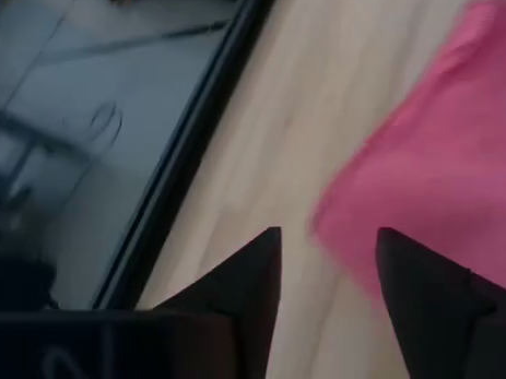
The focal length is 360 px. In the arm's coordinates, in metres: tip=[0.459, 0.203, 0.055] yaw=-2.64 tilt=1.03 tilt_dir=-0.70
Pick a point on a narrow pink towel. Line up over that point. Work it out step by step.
Narrow pink towel: pixel (502, 167)
Spot straight below the gripper: (394, 290)
Offset right in the picture ~ 0.053 m
Offset up in the picture ~ 0.041 m
Picture right, in the arm's axes = (cos(yaw), sin(yaw)) = (cos(-2.64), sin(-2.64)) = (-0.877, -0.481)
Picture up, in the arm's axes = (-sin(yaw), cos(yaw)) = (0.481, -0.877)
Move = offset right * picture right + offset up * picture up = 0.053 * (-0.877, -0.481) + 0.041 * (0.481, -0.877) = (-0.027, -0.061) m
Goal = tip + move = (0.459, 0.203) + (-0.027, -0.061) = (0.432, 0.142) m
Distance to move = sqrt((-0.027)**2 + (-0.061)**2) = 0.067 m
Lined up before moving (within 0.02 m)? 0.067 >= 0.02, so no
